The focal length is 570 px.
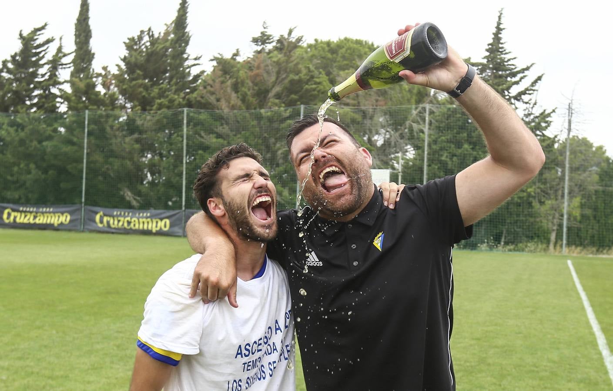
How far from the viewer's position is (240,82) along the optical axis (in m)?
30.4

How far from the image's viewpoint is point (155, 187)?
74.7 ft

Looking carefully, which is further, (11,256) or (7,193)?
(7,193)

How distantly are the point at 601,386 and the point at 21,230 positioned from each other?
73.6 ft

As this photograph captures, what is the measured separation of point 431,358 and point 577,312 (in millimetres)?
7290

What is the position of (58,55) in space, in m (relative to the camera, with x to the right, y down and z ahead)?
(-15.92, -8.98, 36.78)

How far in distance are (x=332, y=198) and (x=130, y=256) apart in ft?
41.8

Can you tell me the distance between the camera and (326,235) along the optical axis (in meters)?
2.70

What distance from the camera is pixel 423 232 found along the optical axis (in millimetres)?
2490

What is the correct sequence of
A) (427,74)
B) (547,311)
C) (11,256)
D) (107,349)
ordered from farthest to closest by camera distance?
(11,256)
(547,311)
(107,349)
(427,74)

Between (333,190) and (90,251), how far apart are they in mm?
14159

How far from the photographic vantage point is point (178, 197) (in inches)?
867

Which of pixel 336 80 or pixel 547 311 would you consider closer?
pixel 547 311

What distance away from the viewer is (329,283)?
253 cm

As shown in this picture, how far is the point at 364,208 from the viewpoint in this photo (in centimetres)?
269

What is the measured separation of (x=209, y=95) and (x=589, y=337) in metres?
26.4

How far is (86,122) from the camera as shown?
78.1 feet

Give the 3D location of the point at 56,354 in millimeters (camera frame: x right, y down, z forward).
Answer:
(-2540, 1617, 5828)

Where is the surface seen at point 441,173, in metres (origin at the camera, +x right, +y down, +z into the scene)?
(4.49, -0.72, 19.08)

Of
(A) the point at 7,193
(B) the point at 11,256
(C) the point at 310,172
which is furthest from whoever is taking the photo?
(A) the point at 7,193

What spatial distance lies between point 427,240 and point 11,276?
1015cm

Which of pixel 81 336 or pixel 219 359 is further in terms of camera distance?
pixel 81 336

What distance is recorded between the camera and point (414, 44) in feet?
7.27
